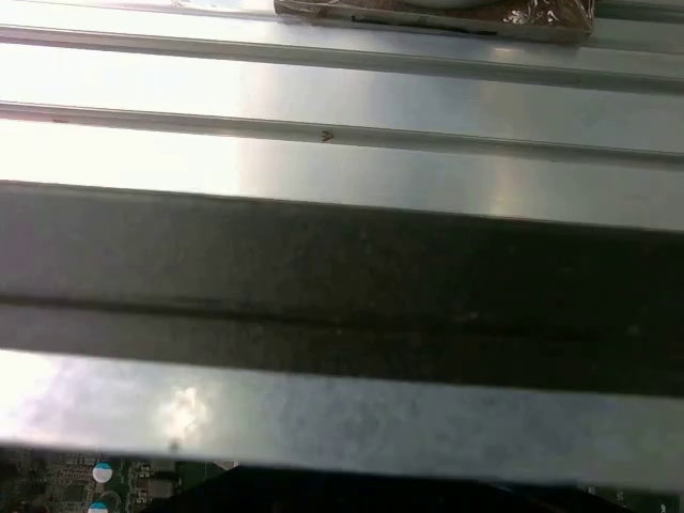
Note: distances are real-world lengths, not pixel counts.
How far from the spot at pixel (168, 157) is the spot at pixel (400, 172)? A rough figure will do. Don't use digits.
twelve centimetres
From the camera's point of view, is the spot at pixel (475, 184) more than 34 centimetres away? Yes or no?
no
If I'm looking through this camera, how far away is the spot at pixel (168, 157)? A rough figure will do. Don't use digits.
twenty-one centimetres
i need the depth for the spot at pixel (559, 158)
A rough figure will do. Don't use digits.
twenty-two centimetres
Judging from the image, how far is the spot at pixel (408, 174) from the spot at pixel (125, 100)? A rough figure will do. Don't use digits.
fifteen centimetres
